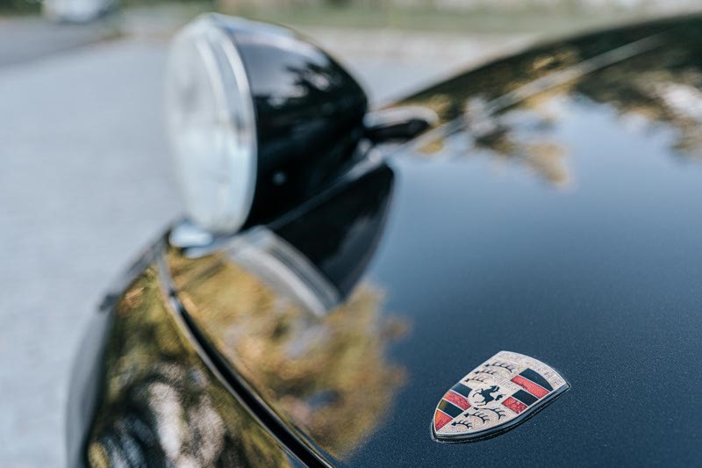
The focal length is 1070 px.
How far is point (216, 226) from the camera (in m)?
0.610
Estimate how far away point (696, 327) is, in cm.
44.7
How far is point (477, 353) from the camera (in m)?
0.472
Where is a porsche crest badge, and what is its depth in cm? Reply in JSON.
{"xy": [495, 397], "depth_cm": 44.0}
